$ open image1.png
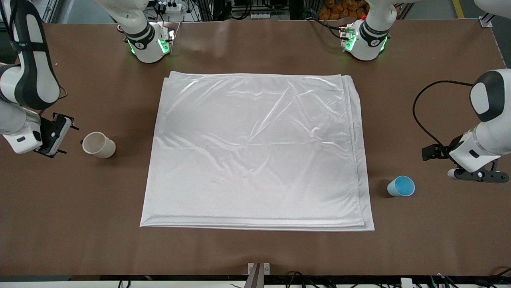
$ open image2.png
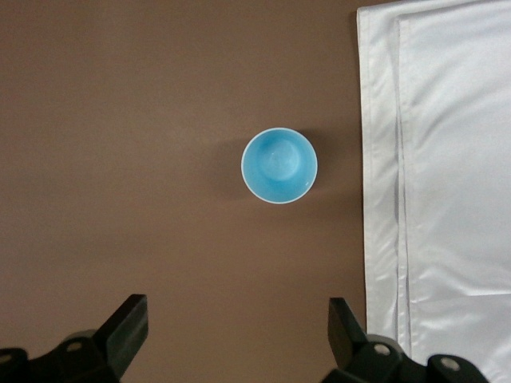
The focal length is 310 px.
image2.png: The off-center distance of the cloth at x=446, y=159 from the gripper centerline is 0.240 metres to the right.
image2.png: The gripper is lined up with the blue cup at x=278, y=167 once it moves 0.036 metres to the right and 0.077 metres up.
